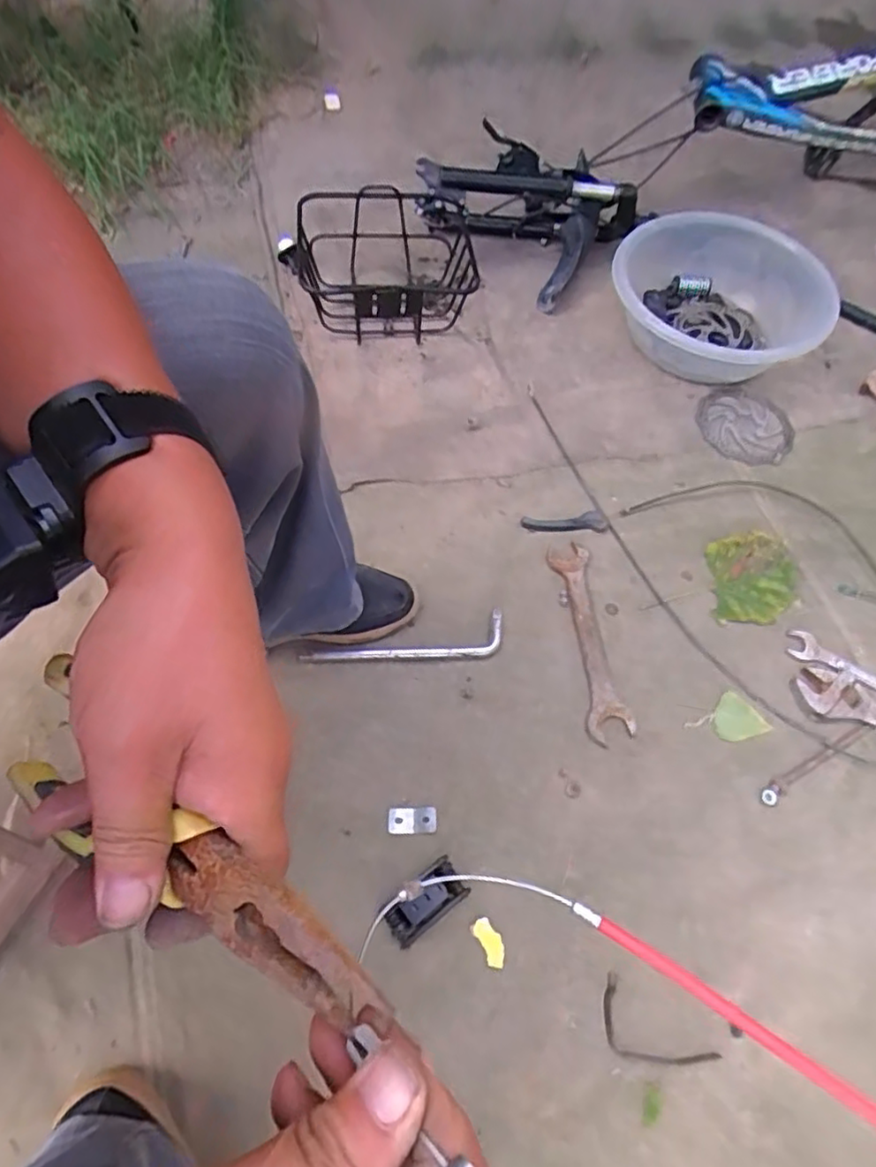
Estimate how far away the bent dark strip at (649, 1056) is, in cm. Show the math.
Edges: (607, 973), (720, 1060)
Actual size across the view ≈ 13.5 cm
Size in the image = √((720 − 607)² + (1060 − 973)²) = 143 px
Focal length ≈ 630 px
Depth = focal length × actual size / size in the image = 630 × 13.5 / 143 = 59.5 cm
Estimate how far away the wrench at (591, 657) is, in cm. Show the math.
Edges: (552, 548), (606, 747)
Actual size across the view ≈ 26.3 cm
Size in the image = √((606 − 552)² + (747 − 548)²) = 206 px
Depth = focal length × actual size / size in the image = 630 × 26.3 / 206 = 80.4 cm
